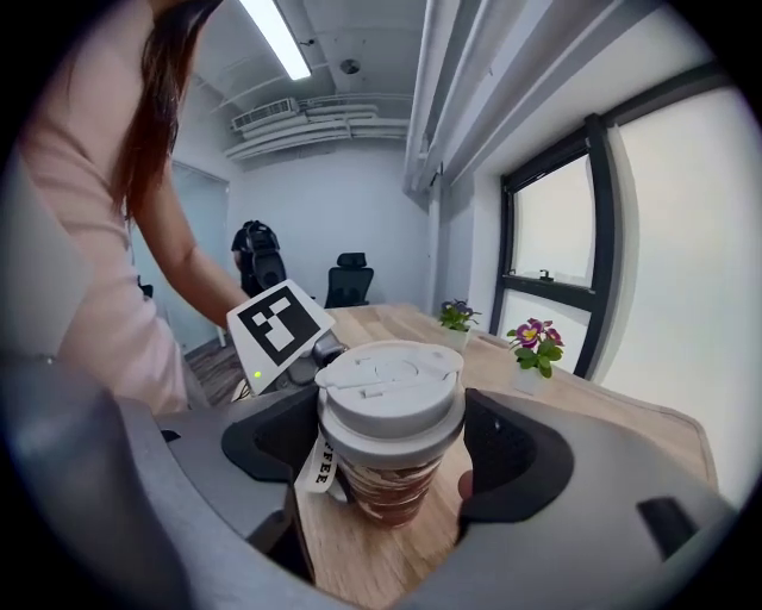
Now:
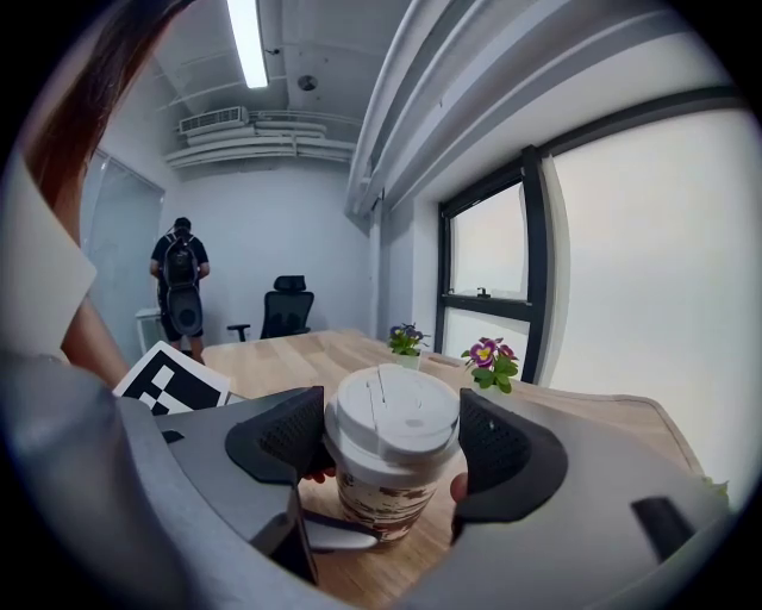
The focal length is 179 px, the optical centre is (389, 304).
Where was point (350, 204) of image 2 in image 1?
[408, 181]
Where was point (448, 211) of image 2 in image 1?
[511, 185]
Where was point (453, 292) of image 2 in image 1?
[514, 273]
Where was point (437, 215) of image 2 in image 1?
[499, 189]
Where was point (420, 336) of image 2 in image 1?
[471, 313]
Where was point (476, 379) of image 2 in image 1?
[519, 359]
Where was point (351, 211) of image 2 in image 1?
[410, 188]
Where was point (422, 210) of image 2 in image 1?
[482, 184]
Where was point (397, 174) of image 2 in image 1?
[454, 148]
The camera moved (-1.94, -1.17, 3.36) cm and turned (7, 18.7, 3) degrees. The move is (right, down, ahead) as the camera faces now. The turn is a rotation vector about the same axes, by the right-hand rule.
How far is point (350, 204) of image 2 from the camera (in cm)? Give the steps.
Same point in image 1: (408, 181)
Lens distortion: too large to triangulate
Estimated depth: about 206.7 cm
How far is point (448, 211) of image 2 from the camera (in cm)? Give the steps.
Same point in image 1: (511, 185)
Lens distortion: too large to triangulate
Estimated depth: about 143.1 cm
